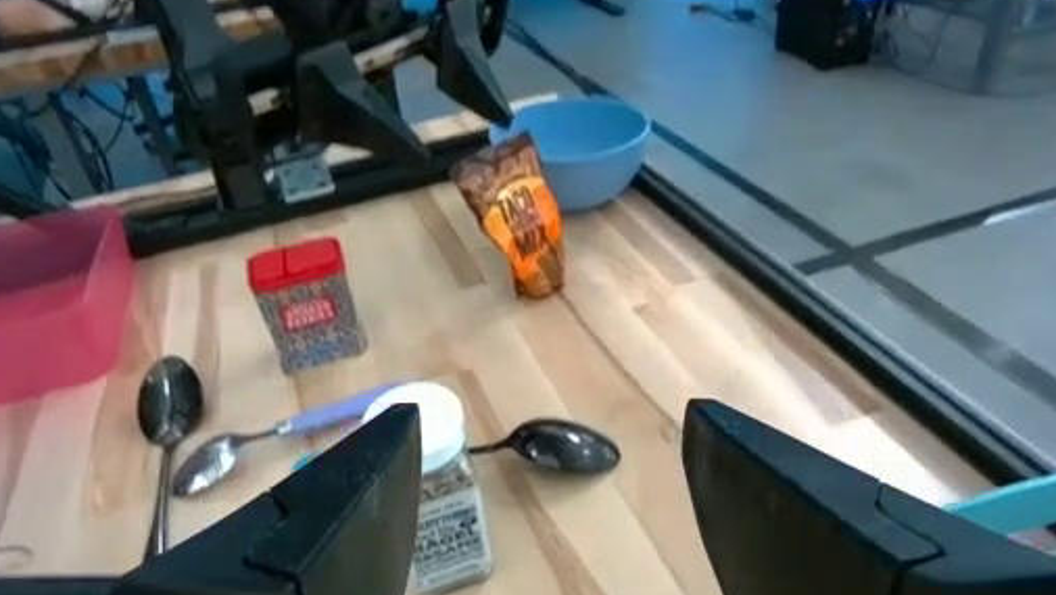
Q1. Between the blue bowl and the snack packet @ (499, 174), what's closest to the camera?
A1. The nearer one is the snack packet.

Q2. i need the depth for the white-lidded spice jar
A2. Its depth is about 328 mm.

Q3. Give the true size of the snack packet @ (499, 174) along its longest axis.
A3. Around 122 mm, longest side.

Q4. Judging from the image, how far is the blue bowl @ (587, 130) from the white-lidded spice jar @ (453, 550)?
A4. Roughly 485 mm.

